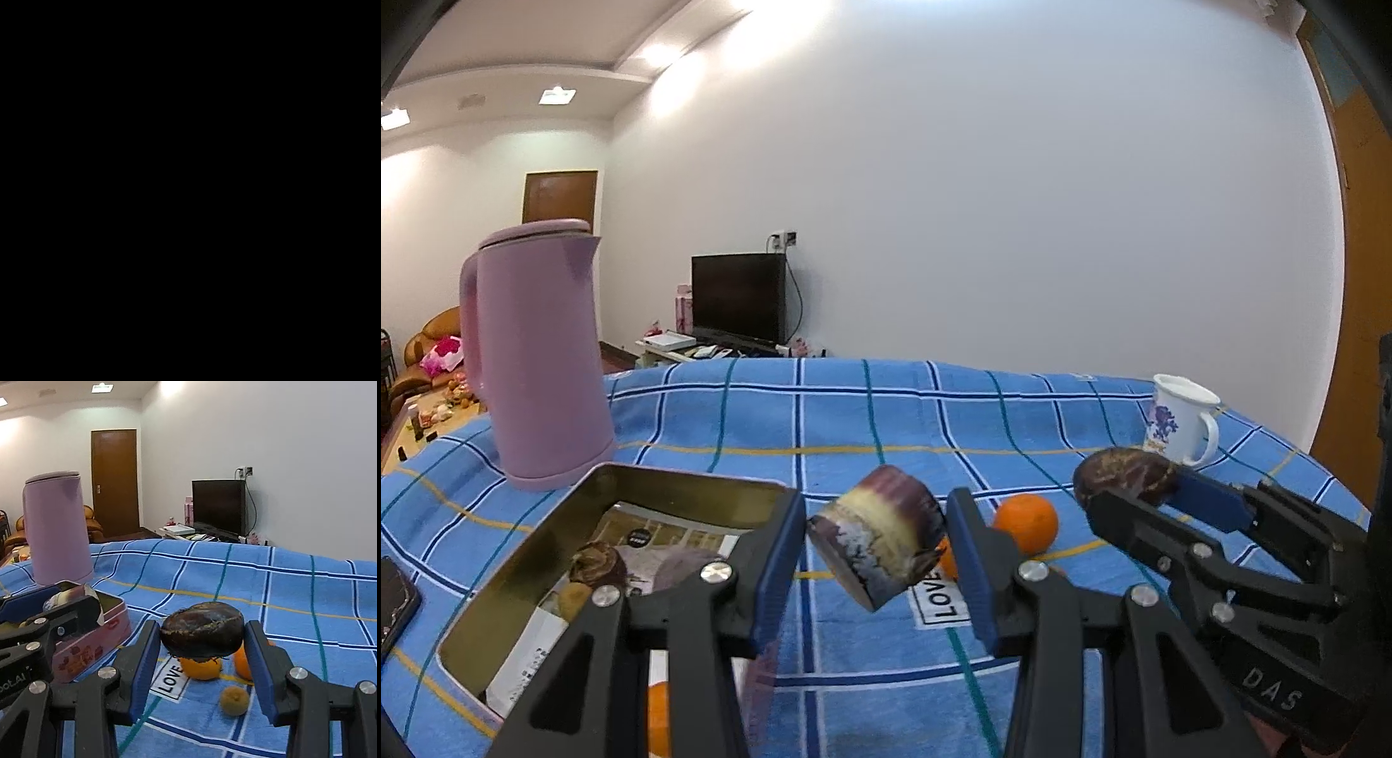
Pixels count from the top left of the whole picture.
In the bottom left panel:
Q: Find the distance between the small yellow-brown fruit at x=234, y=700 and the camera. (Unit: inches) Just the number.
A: 6.8
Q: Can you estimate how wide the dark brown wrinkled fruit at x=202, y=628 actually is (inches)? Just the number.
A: 1.1
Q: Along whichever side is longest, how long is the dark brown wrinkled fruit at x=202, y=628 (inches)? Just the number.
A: 1.6
